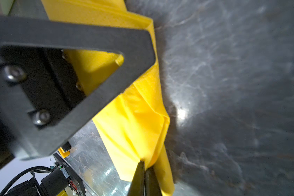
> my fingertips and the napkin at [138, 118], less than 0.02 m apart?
no
